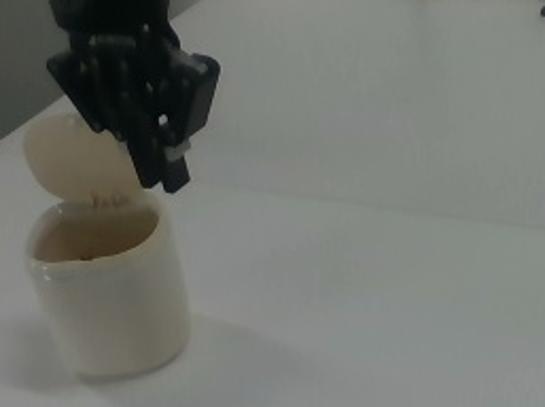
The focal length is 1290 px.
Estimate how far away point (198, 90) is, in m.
0.822
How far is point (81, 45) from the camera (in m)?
0.850
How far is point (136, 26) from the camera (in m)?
0.813
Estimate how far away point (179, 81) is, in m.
0.819
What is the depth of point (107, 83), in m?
0.848
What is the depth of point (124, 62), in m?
0.825
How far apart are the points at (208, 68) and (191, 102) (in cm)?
2.4
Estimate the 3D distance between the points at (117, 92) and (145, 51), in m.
0.048
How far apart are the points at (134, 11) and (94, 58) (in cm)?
5.5
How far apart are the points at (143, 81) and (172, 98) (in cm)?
3.0
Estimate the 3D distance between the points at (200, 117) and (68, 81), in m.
0.098
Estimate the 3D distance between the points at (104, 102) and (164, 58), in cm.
6.6
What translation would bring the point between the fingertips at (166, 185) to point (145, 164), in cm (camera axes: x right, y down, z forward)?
-1.3, -1.4, -0.8
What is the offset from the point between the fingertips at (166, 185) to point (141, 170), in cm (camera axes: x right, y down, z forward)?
-1.6, -0.9, -1.1
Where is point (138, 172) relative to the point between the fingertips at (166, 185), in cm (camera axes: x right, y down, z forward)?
-1.8, -0.8, -0.9
